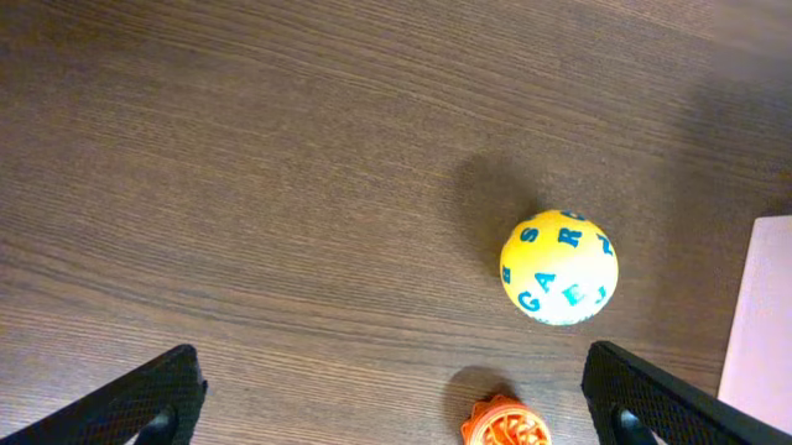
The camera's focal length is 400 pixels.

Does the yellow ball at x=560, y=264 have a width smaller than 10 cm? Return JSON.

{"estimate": true}

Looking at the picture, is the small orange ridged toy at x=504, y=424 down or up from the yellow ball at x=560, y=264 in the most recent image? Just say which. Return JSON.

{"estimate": "down"}

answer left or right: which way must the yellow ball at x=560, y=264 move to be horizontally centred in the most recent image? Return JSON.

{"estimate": "left"}

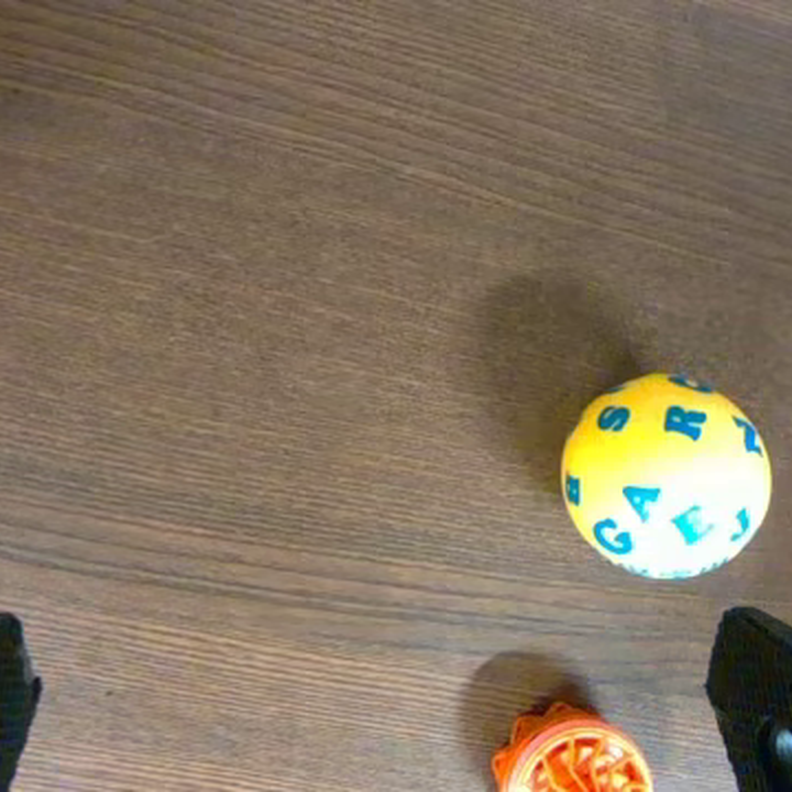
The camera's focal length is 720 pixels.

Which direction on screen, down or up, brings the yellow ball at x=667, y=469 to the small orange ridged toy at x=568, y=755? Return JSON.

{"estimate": "down"}

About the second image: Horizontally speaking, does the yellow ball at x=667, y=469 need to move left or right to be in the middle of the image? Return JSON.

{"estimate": "left"}

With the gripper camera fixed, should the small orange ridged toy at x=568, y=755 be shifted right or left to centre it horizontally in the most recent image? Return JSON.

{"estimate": "left"}

